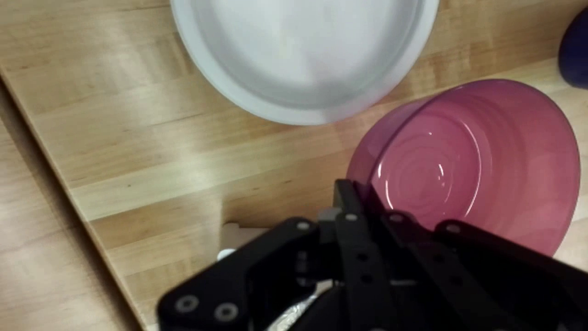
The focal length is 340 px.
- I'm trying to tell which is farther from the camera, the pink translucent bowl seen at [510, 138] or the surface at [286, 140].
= surface at [286, 140]
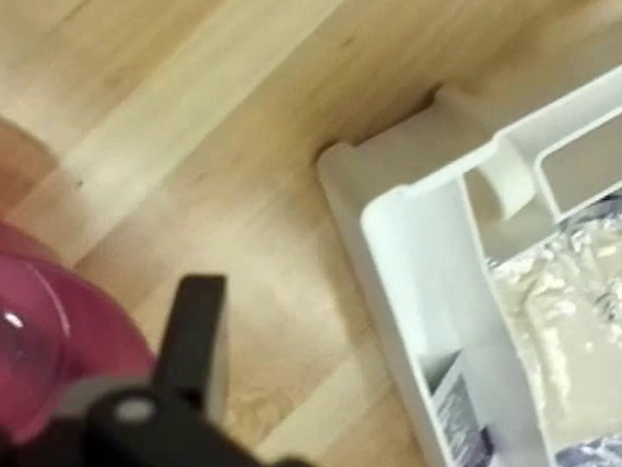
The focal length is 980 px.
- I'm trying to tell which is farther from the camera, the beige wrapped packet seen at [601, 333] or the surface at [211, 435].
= beige wrapped packet seen at [601, 333]
